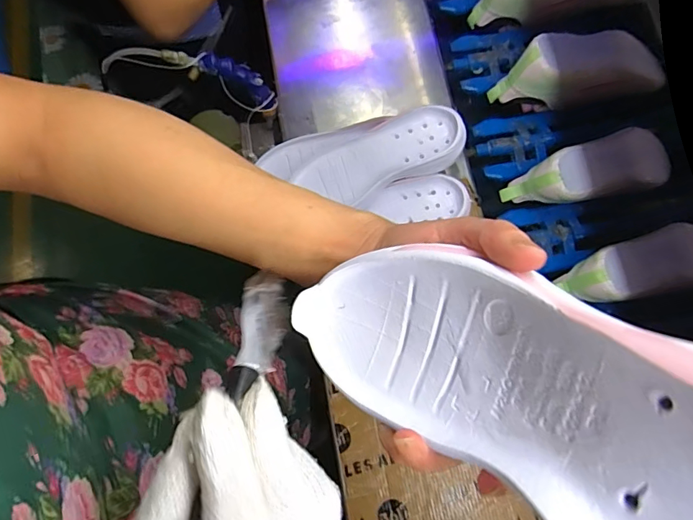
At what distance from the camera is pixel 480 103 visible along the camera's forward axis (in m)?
0.69

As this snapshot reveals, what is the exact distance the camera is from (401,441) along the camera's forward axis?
204 millimetres

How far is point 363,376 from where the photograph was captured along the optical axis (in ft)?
0.83

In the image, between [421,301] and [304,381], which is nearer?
[421,301]

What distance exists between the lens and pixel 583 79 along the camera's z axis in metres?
0.59

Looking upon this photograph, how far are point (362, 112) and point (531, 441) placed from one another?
1.758ft

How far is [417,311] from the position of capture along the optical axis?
235 mm

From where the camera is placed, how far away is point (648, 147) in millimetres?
573

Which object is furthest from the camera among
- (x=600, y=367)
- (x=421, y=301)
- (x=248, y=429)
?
(x=421, y=301)

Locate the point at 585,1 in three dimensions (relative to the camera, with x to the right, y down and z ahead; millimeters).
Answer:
(328, -353, 645)

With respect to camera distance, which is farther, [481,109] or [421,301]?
[481,109]

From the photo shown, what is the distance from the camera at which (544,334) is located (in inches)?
7.21

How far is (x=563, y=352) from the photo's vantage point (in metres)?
0.18

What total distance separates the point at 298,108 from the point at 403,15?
0.652 feet

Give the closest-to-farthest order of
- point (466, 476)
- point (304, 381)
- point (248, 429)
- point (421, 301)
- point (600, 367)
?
point (600, 367)
point (248, 429)
point (421, 301)
point (466, 476)
point (304, 381)

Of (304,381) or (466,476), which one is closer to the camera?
(466,476)

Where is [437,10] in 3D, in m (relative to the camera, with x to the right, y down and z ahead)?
(0.137, -0.374, 0.706)

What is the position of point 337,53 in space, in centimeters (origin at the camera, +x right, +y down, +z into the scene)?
(-1.3, -29.1, 66.3)

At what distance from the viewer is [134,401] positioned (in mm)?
329

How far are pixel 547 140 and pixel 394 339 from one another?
51.0 cm

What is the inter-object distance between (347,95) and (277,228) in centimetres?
42.8

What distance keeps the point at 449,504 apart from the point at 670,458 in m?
0.45
